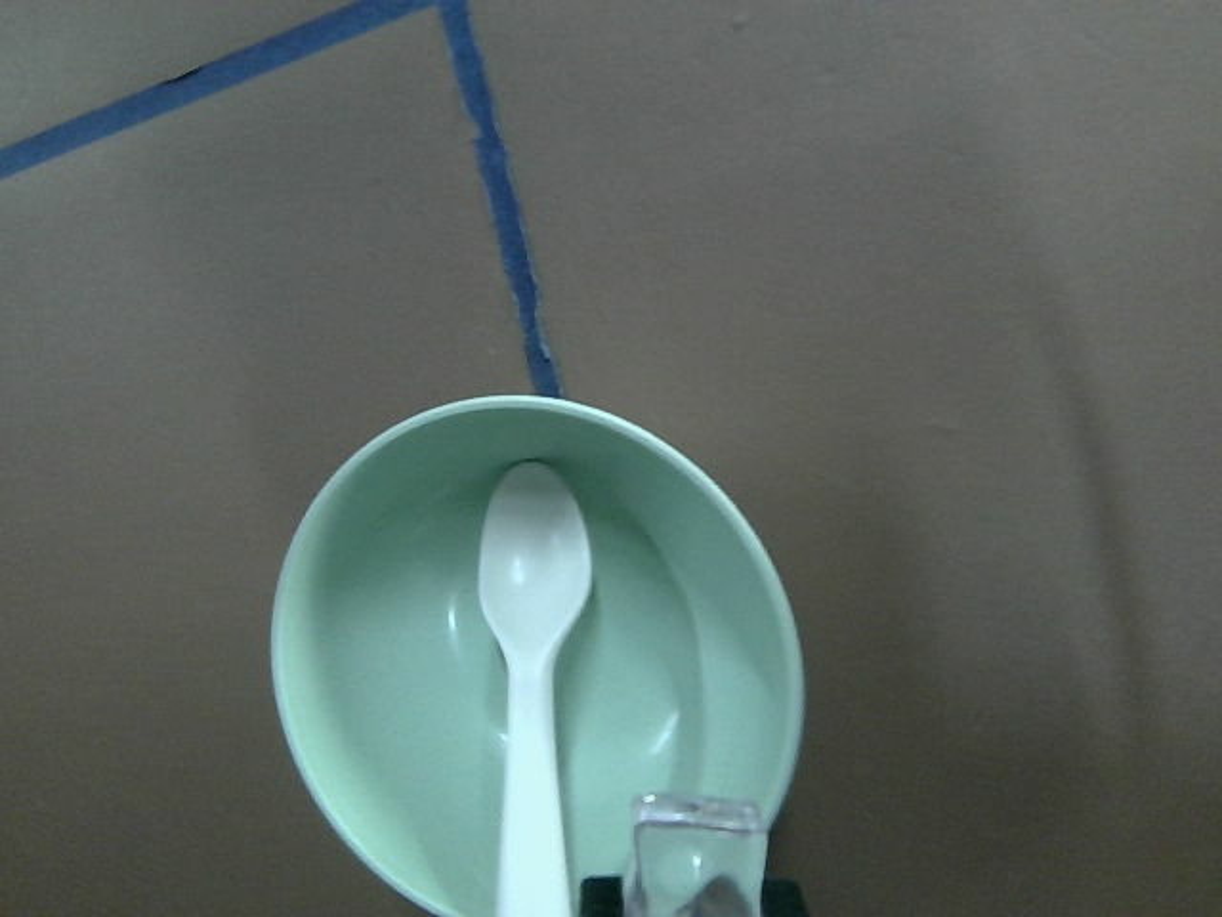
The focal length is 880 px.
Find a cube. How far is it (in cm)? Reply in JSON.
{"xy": [699, 841], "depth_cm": 14.8}
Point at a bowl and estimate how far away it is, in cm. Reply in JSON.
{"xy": [380, 631], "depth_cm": 25.7}
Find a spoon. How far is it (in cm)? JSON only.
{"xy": [533, 575], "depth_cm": 25.0}
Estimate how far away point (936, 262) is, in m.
0.240
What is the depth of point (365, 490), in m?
0.240
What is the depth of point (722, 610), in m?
0.241
